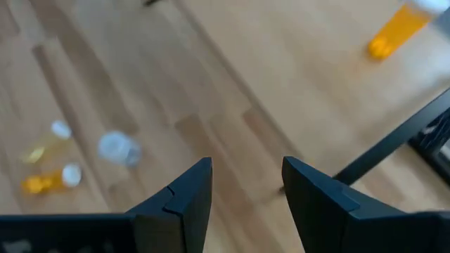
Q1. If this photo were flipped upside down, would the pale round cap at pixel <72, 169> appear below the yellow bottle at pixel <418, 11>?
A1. no

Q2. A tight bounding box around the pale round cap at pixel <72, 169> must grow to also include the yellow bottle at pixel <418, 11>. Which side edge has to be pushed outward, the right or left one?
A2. right

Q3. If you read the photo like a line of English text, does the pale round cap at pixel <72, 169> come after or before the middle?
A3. before

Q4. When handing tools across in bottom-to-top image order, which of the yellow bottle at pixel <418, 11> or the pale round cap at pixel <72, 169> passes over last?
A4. the yellow bottle

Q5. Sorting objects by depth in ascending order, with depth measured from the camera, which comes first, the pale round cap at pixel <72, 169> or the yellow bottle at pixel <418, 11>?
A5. the yellow bottle

